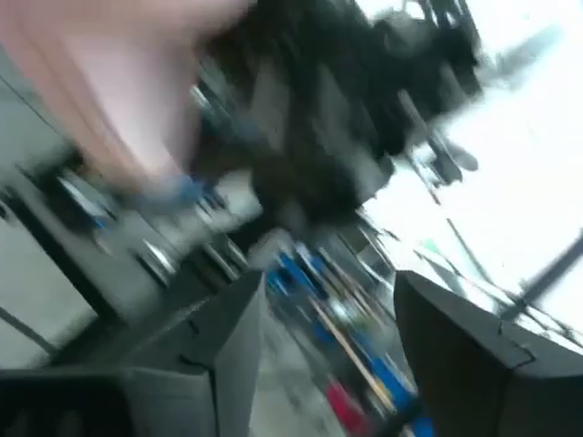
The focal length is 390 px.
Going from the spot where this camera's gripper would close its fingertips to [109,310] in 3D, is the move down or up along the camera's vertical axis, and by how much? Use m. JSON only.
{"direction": "down", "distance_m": 0.165}

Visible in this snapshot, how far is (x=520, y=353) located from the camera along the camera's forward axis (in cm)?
6.2

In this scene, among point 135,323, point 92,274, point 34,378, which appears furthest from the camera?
point 92,274

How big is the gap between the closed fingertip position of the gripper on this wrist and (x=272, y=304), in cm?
611.2

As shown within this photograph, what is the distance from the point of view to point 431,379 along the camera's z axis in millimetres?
83

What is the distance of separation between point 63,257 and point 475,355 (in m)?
0.90

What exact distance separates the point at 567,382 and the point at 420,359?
4.3 centimetres

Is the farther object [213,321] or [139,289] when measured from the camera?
[139,289]

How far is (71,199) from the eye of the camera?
0.89 metres

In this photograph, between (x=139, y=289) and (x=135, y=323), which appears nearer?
(x=135, y=323)

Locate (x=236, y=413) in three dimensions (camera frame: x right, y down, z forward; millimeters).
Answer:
(-10, 37, 74)

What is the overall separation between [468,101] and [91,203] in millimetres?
947

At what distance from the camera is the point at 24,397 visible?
36 millimetres

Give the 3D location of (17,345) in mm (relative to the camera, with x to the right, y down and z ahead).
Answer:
(-1339, 620, 1923)

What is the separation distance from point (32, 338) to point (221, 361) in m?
2.43

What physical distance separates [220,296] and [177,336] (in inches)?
0.77

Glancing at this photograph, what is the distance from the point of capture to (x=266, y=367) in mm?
4985

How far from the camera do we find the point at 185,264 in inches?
22.11

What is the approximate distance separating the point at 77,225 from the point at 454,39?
92.1 centimetres

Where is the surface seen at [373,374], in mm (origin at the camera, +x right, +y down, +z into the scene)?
(956, 1820, 4539)

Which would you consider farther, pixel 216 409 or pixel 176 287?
pixel 176 287

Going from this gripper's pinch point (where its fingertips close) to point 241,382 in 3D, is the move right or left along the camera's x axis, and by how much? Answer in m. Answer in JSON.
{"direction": "left", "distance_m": 0.022}

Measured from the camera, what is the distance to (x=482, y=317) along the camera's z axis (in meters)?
0.07

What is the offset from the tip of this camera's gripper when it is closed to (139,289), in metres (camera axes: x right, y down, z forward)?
(-0.369, 0.146, 0.814)

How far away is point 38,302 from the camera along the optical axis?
88.10 inches

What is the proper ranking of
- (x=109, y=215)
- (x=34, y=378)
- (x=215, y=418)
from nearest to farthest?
(x=34, y=378) < (x=215, y=418) < (x=109, y=215)

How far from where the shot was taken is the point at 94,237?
3.069ft
